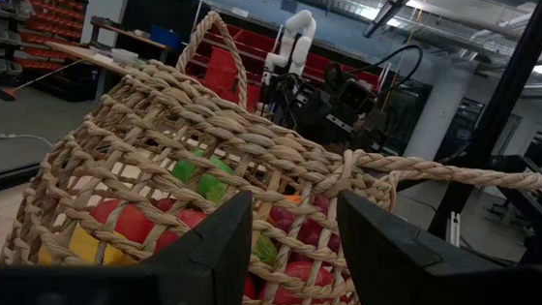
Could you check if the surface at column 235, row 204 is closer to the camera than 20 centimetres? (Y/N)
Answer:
Y
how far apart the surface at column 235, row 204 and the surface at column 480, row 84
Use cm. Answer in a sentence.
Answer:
The vector from the surface at column 235, row 204 to the surface at column 480, row 84 has a length of 518.9 centimetres.
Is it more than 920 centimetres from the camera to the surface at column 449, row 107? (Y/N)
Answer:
N
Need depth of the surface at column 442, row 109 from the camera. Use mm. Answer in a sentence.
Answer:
The depth of the surface at column 442, row 109 is 4340 millimetres.
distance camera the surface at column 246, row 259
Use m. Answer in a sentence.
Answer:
The surface at column 246, row 259 sits 0.090 metres from the camera.
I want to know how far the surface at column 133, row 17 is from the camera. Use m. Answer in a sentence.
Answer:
In camera coordinates, the surface at column 133, row 17 has a depth of 4.126 metres.
